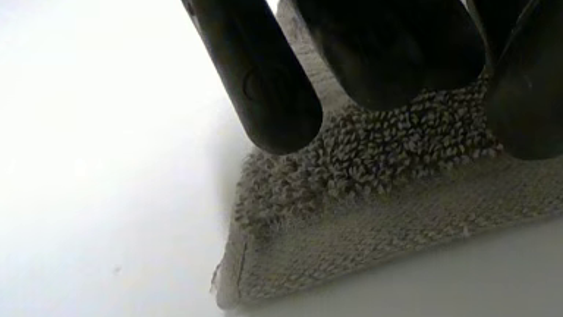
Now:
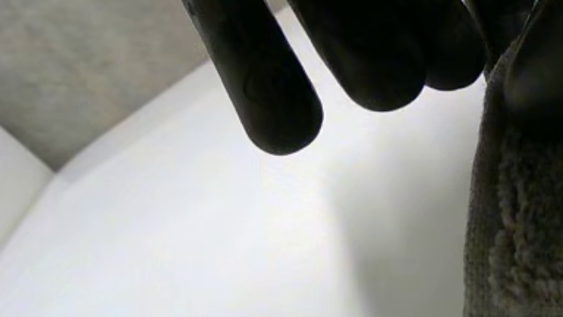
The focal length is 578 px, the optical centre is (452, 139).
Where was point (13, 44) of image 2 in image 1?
out of view
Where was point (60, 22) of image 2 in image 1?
out of view
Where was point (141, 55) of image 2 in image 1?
out of view
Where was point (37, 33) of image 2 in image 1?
out of view
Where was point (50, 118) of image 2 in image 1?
out of view
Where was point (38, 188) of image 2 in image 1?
out of view
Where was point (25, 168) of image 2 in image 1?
out of view
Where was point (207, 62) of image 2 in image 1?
out of view
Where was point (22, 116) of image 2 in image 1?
out of view
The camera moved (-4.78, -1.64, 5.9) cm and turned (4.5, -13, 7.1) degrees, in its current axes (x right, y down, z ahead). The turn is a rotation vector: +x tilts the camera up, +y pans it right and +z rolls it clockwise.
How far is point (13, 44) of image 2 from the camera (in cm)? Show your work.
Same point in image 1: out of view, so can't triangulate
Depth ≈ 57.0 cm
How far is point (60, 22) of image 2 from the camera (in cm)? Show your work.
Same point in image 1: out of view, so can't triangulate
Depth ≈ 57.5 cm
